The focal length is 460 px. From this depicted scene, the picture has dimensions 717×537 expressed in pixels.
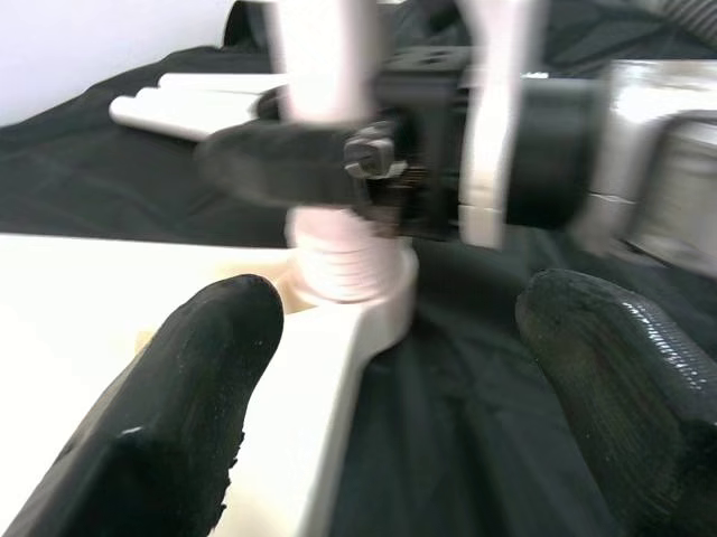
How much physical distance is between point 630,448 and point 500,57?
0.298 feet

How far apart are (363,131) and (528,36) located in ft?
0.15

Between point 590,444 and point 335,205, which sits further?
point 335,205

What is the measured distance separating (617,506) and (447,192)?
0.282ft

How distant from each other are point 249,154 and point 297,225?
0.05 m

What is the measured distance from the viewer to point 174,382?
62 mm

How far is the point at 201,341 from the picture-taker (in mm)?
70

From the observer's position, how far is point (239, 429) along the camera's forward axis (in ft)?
0.25

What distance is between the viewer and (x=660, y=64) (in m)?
0.12

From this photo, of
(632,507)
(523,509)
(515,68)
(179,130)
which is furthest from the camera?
(179,130)

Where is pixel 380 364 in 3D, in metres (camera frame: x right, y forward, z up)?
(0.008, 0.217, -0.046)

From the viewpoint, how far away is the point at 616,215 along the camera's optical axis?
4.85 inches

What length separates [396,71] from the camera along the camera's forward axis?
12.8 centimetres

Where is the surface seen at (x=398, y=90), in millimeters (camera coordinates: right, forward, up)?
(10, 126, 50)

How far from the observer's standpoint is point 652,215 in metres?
0.12

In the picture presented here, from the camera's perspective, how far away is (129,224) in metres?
0.32

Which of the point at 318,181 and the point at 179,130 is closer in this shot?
the point at 318,181

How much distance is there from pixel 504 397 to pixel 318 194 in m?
0.13

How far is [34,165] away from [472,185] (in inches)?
16.68

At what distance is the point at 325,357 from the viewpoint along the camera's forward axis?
19.3 centimetres

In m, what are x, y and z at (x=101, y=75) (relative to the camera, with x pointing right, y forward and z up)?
(-0.337, 0.580, 0.249)

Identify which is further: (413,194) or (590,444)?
(413,194)

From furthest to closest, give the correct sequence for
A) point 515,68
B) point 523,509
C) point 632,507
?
point 523,509 > point 515,68 > point 632,507
